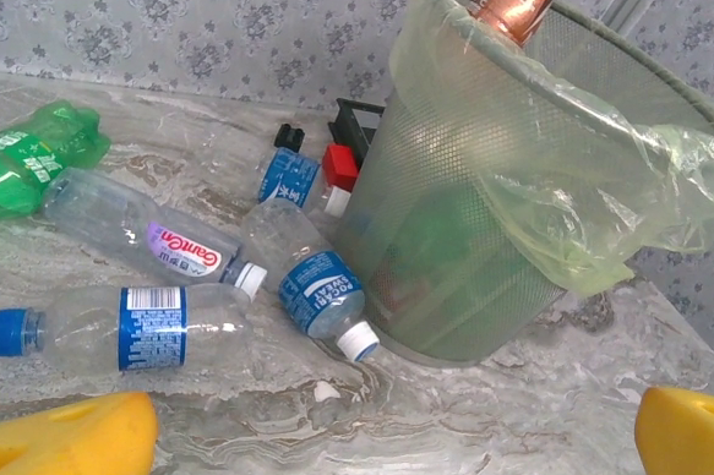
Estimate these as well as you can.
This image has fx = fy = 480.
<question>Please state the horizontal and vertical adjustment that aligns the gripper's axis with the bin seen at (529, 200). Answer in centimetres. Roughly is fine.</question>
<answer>Move the gripper 8 cm right and 3 cm down.</answer>
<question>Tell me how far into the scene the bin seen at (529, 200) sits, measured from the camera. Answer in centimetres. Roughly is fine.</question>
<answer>I'd say 29 cm.</answer>
